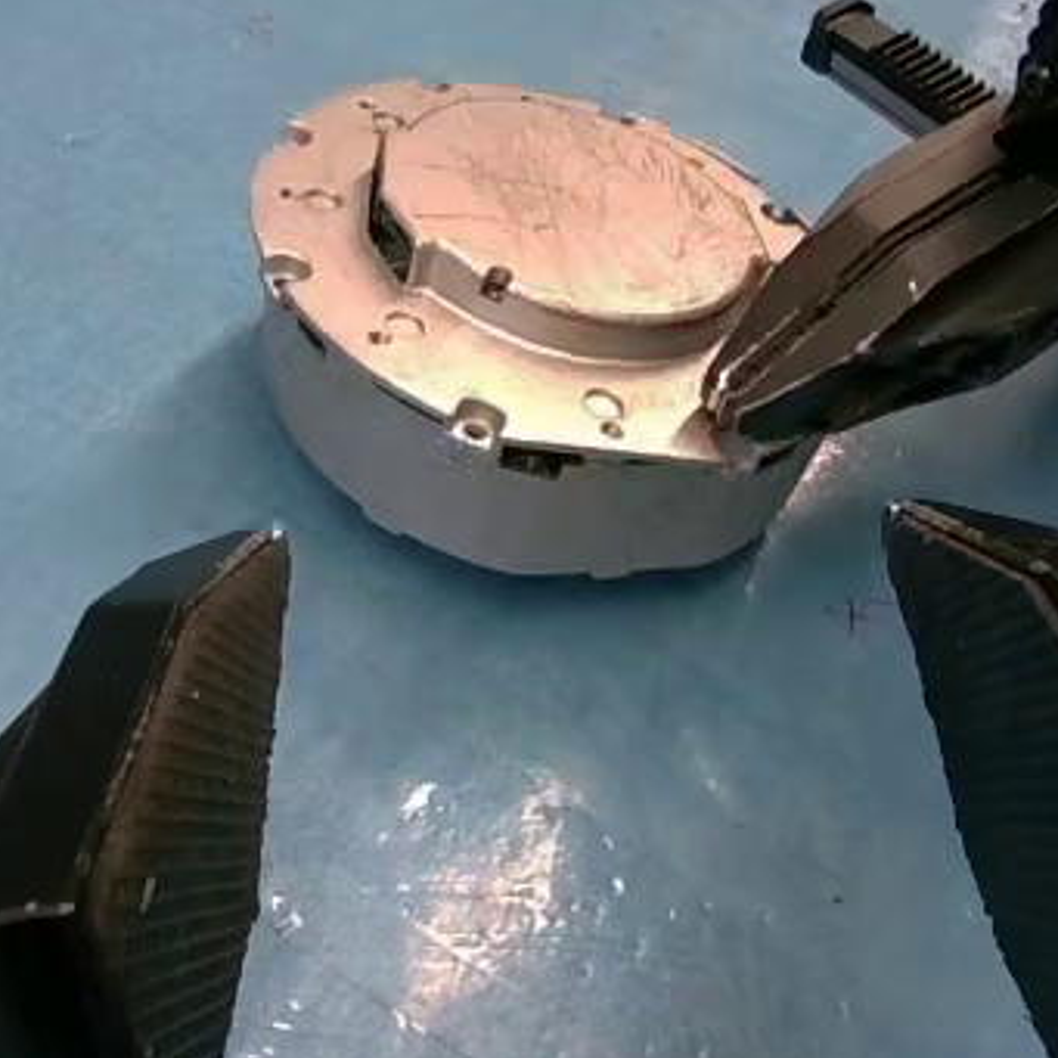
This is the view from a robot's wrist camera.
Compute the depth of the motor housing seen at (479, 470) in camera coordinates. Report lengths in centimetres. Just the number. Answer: 16.3
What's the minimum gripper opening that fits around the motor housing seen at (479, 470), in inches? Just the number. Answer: 2.7
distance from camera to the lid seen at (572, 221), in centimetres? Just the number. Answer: 18.0
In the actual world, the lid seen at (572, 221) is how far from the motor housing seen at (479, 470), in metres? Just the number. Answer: 0.041
